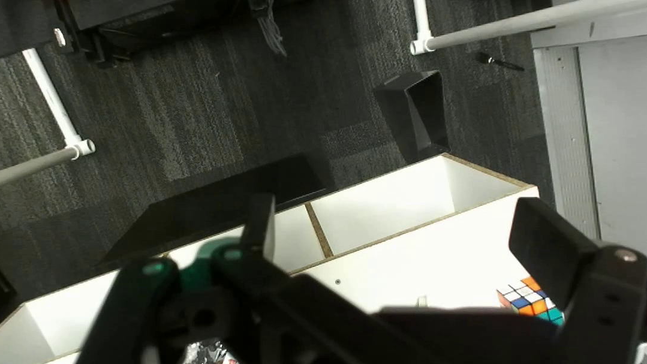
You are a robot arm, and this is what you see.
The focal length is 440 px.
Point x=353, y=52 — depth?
1.32 m.
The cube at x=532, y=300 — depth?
0.61 m.
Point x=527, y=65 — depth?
1.42 m.
